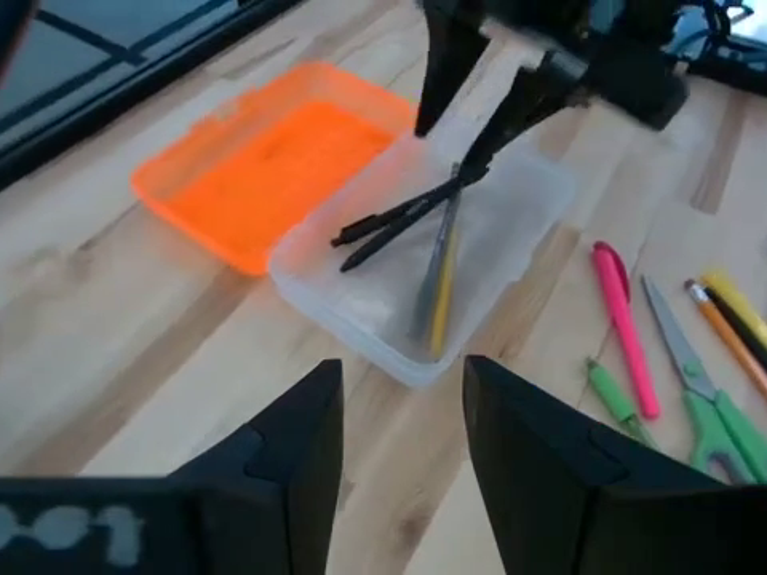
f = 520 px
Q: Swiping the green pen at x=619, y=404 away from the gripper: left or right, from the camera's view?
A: right
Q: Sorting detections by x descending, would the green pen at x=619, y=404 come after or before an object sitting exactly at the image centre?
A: before
